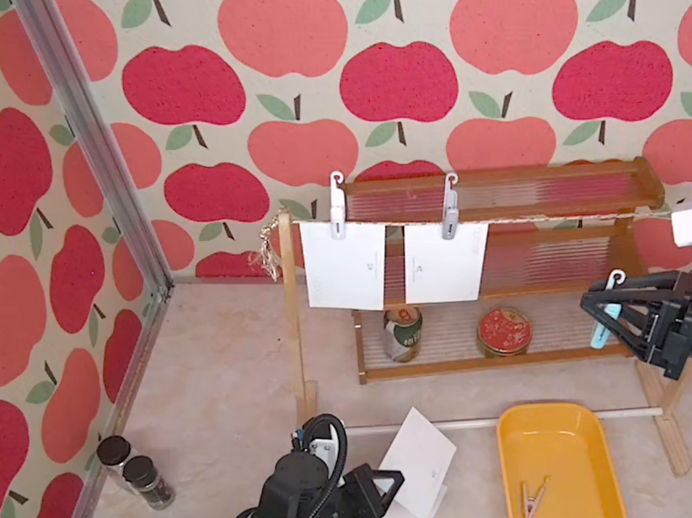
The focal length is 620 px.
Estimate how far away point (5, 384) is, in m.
0.81
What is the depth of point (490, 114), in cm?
101.0
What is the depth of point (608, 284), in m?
0.57
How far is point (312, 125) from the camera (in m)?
1.01
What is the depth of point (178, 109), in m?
0.99
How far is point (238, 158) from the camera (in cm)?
106.5
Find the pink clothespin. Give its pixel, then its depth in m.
(528, 506), 0.915 m
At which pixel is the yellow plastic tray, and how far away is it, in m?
(563, 493), 0.933 m
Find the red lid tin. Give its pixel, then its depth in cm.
(502, 331), 110.2 cm
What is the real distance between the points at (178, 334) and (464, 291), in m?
0.64
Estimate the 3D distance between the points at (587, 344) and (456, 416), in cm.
29.4
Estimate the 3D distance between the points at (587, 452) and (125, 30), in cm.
94.6
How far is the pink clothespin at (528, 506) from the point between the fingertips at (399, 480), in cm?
21.7
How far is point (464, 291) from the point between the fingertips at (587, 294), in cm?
22.8
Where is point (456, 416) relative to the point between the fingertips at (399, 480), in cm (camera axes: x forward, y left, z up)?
20.6, -8.7, 5.9
